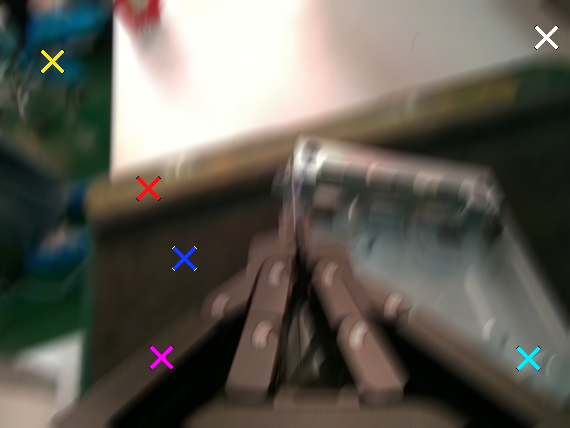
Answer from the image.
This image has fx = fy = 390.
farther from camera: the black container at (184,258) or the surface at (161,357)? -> the black container at (184,258)
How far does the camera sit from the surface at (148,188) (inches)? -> about 13.4 inches
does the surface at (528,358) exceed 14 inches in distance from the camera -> no
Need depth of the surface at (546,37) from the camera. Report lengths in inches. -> about 17.9 inches
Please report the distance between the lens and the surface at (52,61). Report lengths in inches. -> about 63.6 inches
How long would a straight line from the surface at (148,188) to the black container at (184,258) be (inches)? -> about 3.2 inches
